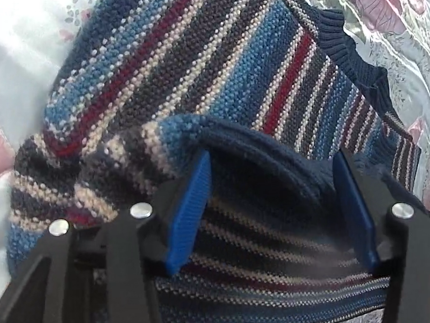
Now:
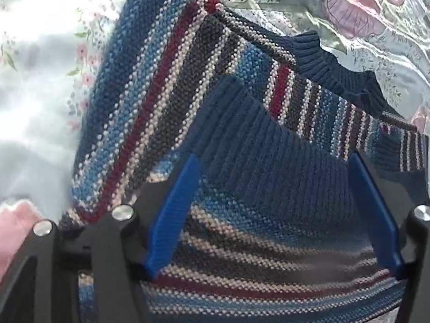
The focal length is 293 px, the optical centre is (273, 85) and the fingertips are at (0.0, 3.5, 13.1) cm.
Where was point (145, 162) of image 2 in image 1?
[140, 97]
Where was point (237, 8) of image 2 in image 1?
out of view
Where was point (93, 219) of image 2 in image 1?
[62, 153]
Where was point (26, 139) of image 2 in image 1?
[7, 37]
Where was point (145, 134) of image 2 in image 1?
[147, 64]
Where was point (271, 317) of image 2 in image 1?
[237, 305]
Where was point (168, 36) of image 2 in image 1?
out of view
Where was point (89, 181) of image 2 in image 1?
[68, 101]
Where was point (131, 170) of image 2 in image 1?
[121, 102]
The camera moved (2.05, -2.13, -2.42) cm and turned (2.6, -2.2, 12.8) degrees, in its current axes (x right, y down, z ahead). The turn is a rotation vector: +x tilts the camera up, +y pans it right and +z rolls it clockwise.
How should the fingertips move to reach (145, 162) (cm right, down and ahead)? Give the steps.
Same point in image 1: (140, 97)
Lens distortion: too large to triangulate
Depth by eye ≈ 17.0 cm
Right of the camera ≈ -8.2 cm
Down from the camera ≈ 4.9 cm
From the fingertips = (right, down, depth) - fingertips = (-8.2, 4.9, 17.0) - (0.0, 3.5, 13.1) = (-8.2, 1.4, 3.9) cm
Would the fingertips close on that exact spot? no
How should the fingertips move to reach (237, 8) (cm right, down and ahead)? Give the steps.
Same point in image 1: out of view, so can't triangulate
Depth by eye ≈ 27.7 cm
Right of the camera ≈ -3.5 cm
Down from the camera ≈ -7.5 cm
From the fingertips = (right, down, depth) - fingertips = (-3.5, -7.5, 27.7) - (0.0, 3.5, 13.1) = (-3.5, -11.0, 14.6) cm
Would the fingertips close on that exact spot? no
